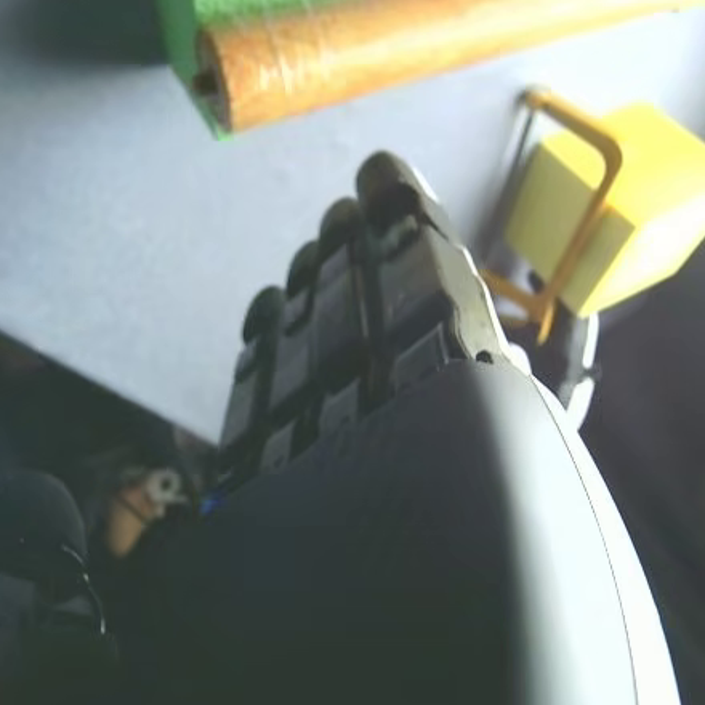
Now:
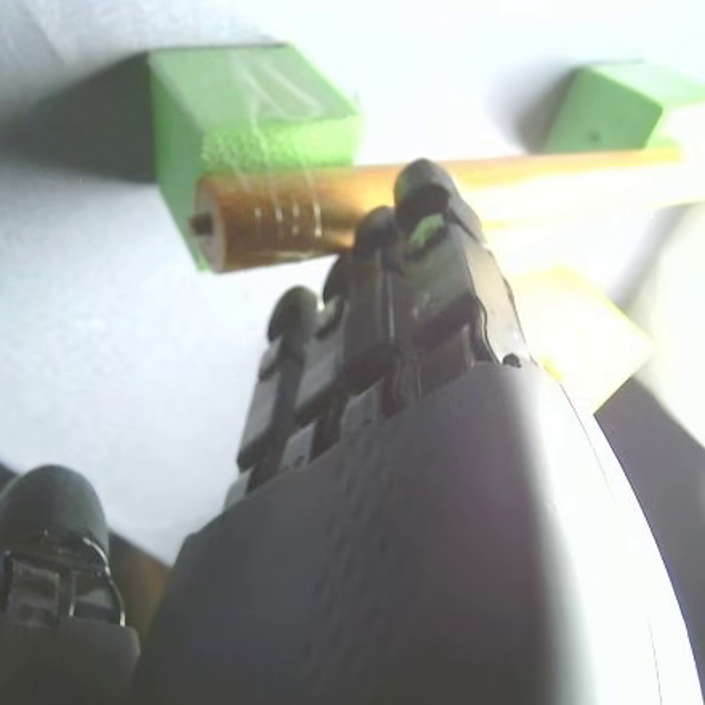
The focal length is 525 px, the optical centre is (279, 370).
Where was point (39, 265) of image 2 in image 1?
[71, 169]
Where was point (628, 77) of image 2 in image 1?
out of view
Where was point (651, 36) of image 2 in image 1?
out of view
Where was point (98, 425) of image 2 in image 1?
[160, 327]
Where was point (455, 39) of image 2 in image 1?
out of view
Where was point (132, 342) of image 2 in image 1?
[175, 239]
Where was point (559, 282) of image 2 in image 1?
[634, 115]
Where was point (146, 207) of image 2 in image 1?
[162, 90]
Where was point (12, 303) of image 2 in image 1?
[54, 212]
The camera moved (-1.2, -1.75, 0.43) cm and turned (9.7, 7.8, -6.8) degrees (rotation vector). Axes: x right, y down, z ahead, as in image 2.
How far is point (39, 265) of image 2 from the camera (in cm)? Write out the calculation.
In image 1: (71, 169)
Lens distortion: small
Without the rotation = (71, 169) rotated by (-9.7, -7.8, 6.8) degrees = (18, 229)
Disparity in y = 229 - 265 = -36 px
Pixels from centre = 229 - 370 = -141 px
Depth = (focal length * move down - pixels from centre * move ahead) / disparity = (525 * (-1.75) - (-141) * 0.43) / (-36) = (-918.75 - (-60.63)) / (-36) = -858.12 / (-36) = 23.8 cm
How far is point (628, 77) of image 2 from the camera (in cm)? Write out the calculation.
In image 1: out of view, so can't triangulate
Estimated depth ~ 28.6 cm
